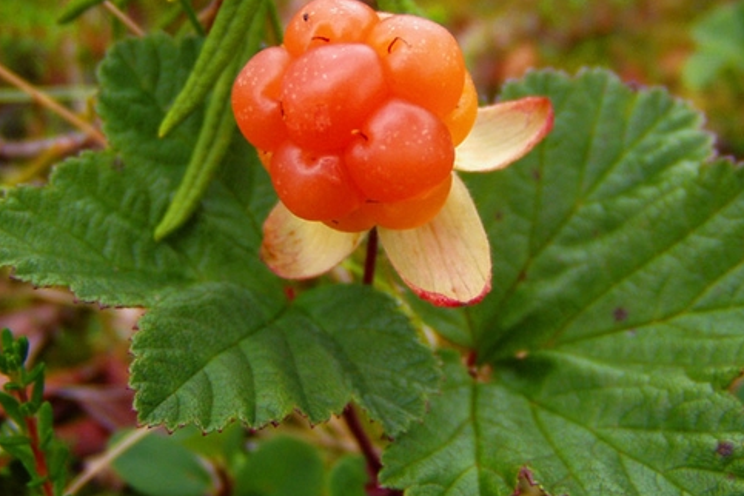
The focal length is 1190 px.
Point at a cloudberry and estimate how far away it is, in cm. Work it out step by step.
Location: (358, 116)
Endpoints: (262, 51), (450, 177)
Size in pixels = √((450 - 262)² + (177 - 51)²) = 226 px
Actual size ≈ 1.8 cm
Depth = focal length × actual size / size in pixels = 1190 × 1.8 / 226 = 9.5 cm
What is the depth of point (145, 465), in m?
0.127
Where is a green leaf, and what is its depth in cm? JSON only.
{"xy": [616, 325], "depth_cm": 11.5}
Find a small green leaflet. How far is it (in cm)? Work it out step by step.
Location: (197, 271)
Endpoints: (59, 165), (401, 428)
Size in pixels = √((401 - 59)² + (428 - 165)²) = 431 px
Actual size ≈ 3.8 cm
Depth = focal length × actual size / size in pixels = 1190 × 3.8 / 431 = 10.5 cm
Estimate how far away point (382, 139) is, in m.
0.094
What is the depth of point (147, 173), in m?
0.113
